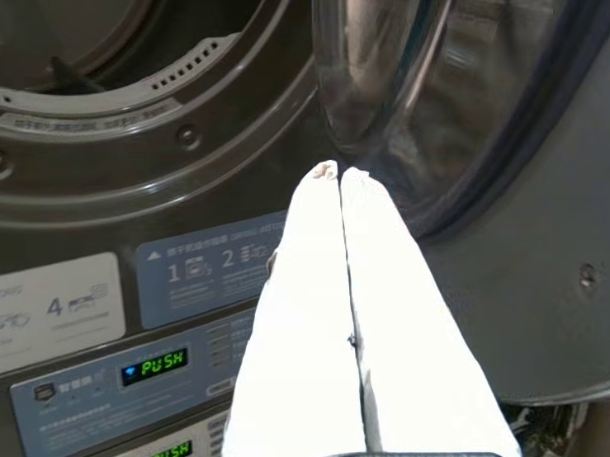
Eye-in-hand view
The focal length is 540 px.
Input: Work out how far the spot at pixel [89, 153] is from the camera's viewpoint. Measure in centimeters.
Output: The spot at pixel [89, 153] sits about 45.3 cm away.
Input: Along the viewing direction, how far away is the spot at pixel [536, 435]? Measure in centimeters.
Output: Its depth is about 114.9 cm.
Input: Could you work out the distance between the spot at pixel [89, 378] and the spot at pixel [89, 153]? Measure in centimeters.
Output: Around 21.4 cm.
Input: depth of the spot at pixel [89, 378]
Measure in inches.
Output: Around 20.0 in.
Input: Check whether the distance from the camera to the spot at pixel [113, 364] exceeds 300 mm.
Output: Yep
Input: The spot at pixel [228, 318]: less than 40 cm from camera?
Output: Nope
